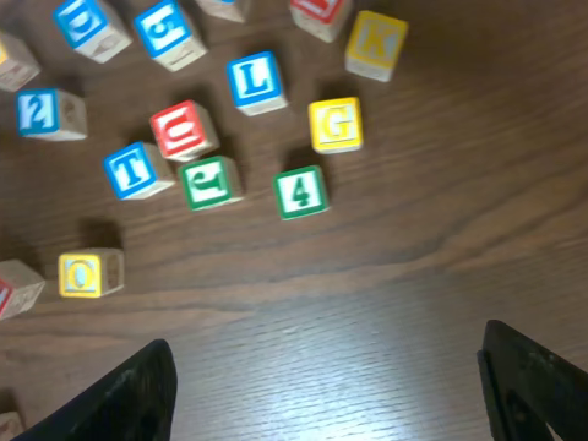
* **approach-axis distance from the gripper tips to the cube located at (x=7, y=286):** 160 millimetres.
* **end effector tip to the block located at (x=377, y=37) distance:** 214 millimetres.
* **the cube located at (x=7, y=286) horizontal side vs hand:** Left.
